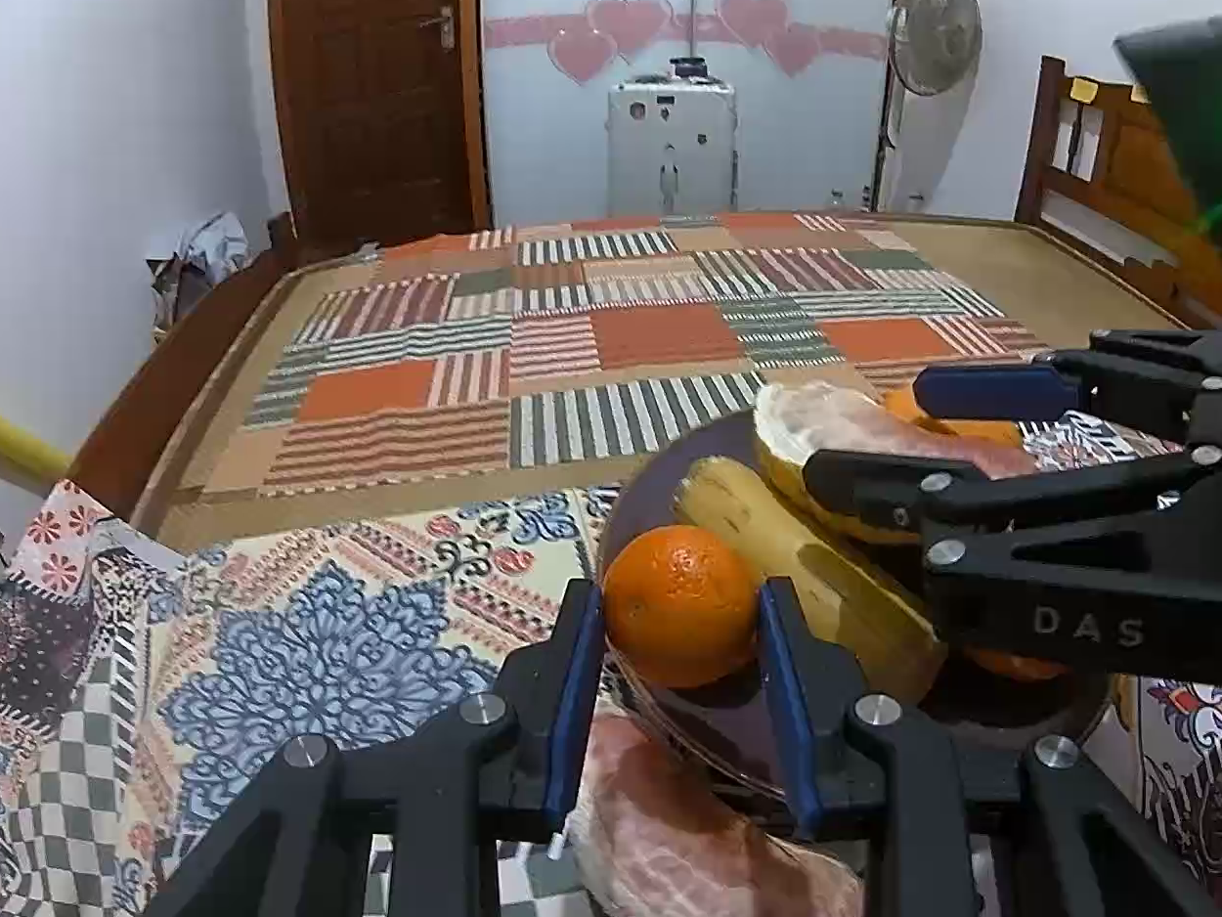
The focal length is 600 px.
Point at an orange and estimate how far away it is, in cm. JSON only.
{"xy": [683, 606], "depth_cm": 10.9}
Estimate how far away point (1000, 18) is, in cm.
131.1
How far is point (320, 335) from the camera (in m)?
0.79
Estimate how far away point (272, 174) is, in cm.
197.5
